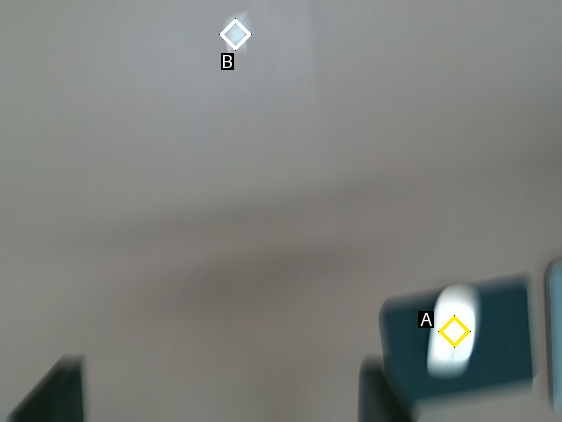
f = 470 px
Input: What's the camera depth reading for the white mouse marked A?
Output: ~24.9 inches
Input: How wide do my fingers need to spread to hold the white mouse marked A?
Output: ~2.4 inches
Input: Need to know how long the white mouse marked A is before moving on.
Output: ~4.3 inches
